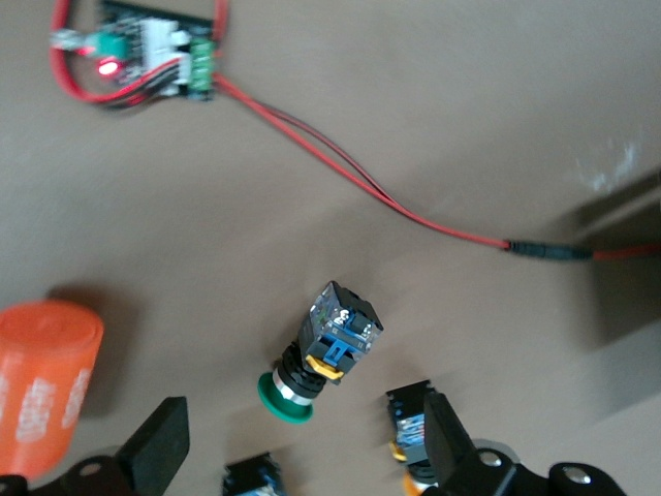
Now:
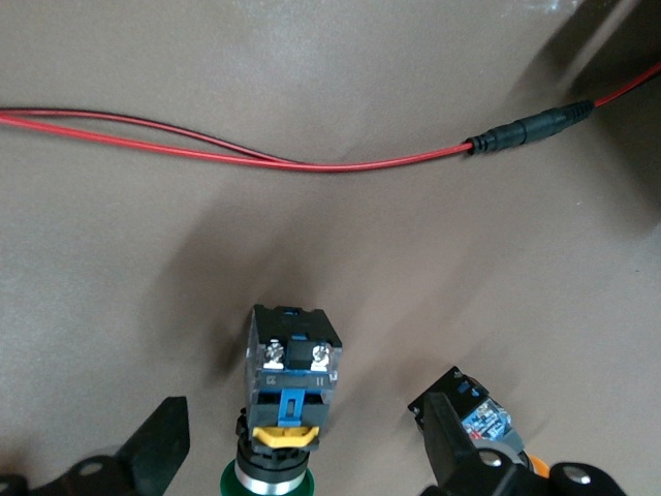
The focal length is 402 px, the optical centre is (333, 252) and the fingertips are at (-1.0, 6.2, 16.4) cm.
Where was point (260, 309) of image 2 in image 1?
[336, 285]
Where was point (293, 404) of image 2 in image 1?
[337, 351]
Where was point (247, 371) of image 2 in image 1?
[310, 320]
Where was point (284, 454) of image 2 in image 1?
[313, 380]
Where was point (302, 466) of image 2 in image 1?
[317, 394]
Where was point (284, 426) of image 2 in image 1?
[326, 362]
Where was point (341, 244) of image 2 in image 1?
[402, 268]
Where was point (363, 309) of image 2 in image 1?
[392, 314]
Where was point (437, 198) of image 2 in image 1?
[472, 267]
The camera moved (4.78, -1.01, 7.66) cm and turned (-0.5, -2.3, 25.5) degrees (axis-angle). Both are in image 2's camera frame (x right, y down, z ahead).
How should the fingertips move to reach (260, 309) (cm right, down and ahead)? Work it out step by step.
Same point in image 1: (336, 285)
Lens distortion: small
Corrected for the turn = (336, 285) rotated by (0.5, 2.3, -25.5) degrees = (365, 274)
Shift in x = 365 − 260 = 105 px
Pixels from centre = 365 − 333 = 32 px
Depth = (focal length × move right − pixels from centre × move ahead) ÷ shift = (402 × 4.78 − 32 × 7.66) ÷ 105 = (1921.56 − 245.12) ÷ 105 = 1676.44 ÷ 105 = 16.0 cm
Right of the camera = (x − centre x) × depth ÷ focal length = (260 − 333) × 16.0 ÷ 402 = -2.9 cm
Down from the camera = (y − centre y) × depth ÷ focal length = (309 − 252) × 16.0 ÷ 402 = 2.3 cm
Offset = (right, down, depth) − fingertips = (-2.9, 2.3, 16.0) − (-1.0, 6.2, 16.4) = (-1.9, -3.9, -0.4) cm
Is that point where the fingertips would close? no
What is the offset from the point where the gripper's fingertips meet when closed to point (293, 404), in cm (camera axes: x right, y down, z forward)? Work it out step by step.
Same point in image 1: (337, 351)
Lens distortion: small
Corrected for the turn = (337, 351) rotated by (0.5, 2.3, -25.5) degrees = (394, 333)
Shift in x = 394 − 293 = 101 px
Pixels from centre = 394 − 333 = 61 px
Depth = (focal length × move right − pixels from centre × move ahead) ÷ shift = (402 × 4.78 − 61 × 7.66) ÷ 101 = (1921.56 − 467.26) ÷ 101 = 1454.3 ÷ 101 = 14.4 cm
Right of the camera = (x − centre x) × depth ÷ focal length = (293 − 333) × 14.4 ÷ 402 = -1.4 cm
Down from the camera = (y − centre y) × depth ÷ focal length = (404 − 252) × 14.4 ÷ 402 = 5.4 cm
Offset = (right, down, depth) − fingertips = (-1.4, 5.4, 14.4) − (-1.0, 6.2, 16.4) = (-0.4, -0.8, -2.0) cm
Is that point where the fingertips would close? yes
